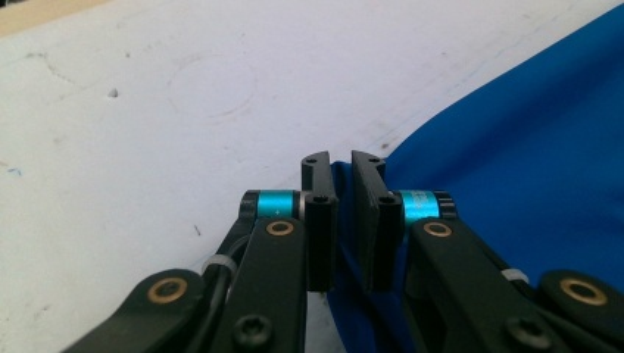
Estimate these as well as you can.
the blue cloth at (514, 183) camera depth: 14 centimeters.
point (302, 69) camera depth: 19 centimeters.
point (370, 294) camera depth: 10 centimeters.
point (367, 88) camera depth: 18 centimeters.
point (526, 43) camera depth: 20 centimeters.
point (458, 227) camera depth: 7 centimeters.
